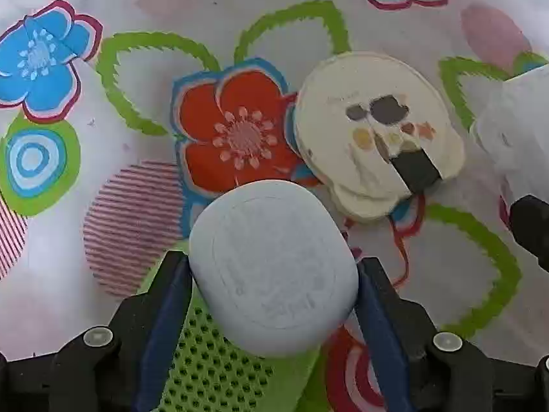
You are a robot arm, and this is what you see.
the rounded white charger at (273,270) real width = 42 mm.
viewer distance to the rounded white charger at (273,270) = 103 mm.
